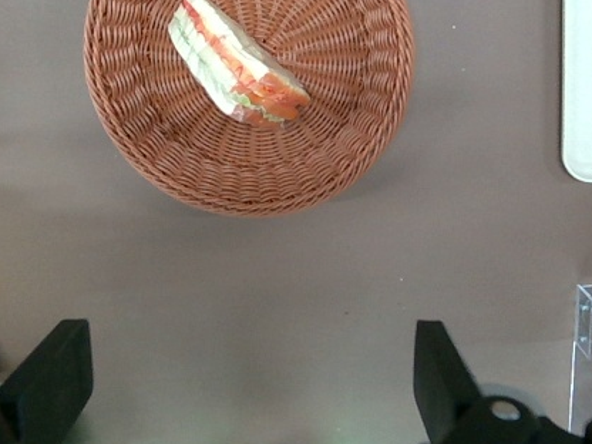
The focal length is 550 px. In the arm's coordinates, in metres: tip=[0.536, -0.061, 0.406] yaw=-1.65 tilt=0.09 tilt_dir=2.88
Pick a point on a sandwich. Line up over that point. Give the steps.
Sandwich: pixel (235, 60)
Where the gripper would land: (290, 104)
Error right in the picture ≈ -0.039 m
Error up in the picture ≈ 0.054 m
Picture right, in the arm's axes = (cos(yaw), sin(yaw)) = (cos(-1.65), sin(-1.65)) = (-0.079, -0.997)
Picture up, in the arm's axes = (-sin(yaw), cos(yaw)) = (0.997, -0.079)
Move = error right × picture right + error up × picture up = -0.039 × (-0.079, -0.997) + 0.054 × (0.997, -0.079) = (0.057, 0.035) m
Goal = tip + move = (0.536, -0.061) + (0.057, 0.035) = (0.593, -0.026) m
Distance to move = √(0.057² + 0.035²) = 0.067 m
Lined up before the move (within 0.02 m)? 0.067 ≥ 0.02, so no
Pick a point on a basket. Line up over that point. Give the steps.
Basket: pixel (140, 138)
Where the gripper would land: (290, 104)
Error right in the picture ≈ -0.143 m
Error up in the picture ≈ -0.024 m
Picture right, in the arm's axes = (cos(yaw), sin(yaw)) = (cos(-1.65), sin(-1.65)) = (-0.079, -0.997)
Picture up, in the arm's axes = (-sin(yaw), cos(yaw)) = (0.997, -0.079)
Move = error right × picture right + error up × picture up = -0.143 × (-0.079, -0.997) + (-0.024) × (0.997, -0.079) = (-0.013, 0.144) m
Goal = tip + move = (0.536, -0.061) + (-0.013, 0.144) = (0.523, 0.083) m
Distance to move = √((-0.013)² + 0.144²) = 0.145 m
Lined up before the move (within 0.02 m)? 0.145 ≥ 0.02, so no
